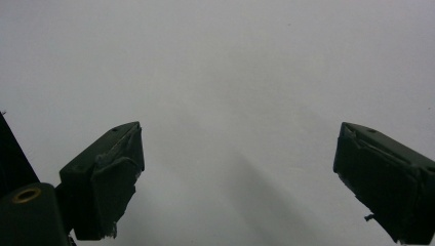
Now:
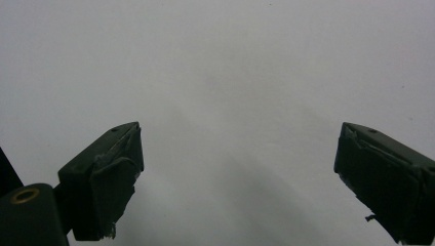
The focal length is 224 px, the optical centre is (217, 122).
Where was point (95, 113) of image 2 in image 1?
hidden
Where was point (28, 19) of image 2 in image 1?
[56, 42]
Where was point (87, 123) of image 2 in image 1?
hidden
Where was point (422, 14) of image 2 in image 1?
out of view
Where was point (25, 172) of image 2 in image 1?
hidden
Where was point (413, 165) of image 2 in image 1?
on the gripper
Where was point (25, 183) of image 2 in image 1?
hidden
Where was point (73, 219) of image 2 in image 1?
on the gripper
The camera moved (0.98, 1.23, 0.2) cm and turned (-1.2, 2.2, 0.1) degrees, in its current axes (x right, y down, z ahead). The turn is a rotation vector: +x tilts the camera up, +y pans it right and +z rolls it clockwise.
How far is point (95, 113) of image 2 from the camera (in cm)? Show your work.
In image 1: hidden, so can't triangulate
Depth by eye ~ 16.1 cm
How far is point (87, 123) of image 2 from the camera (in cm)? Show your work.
In image 1: hidden, so can't triangulate
Depth by eye ~ 15.8 cm
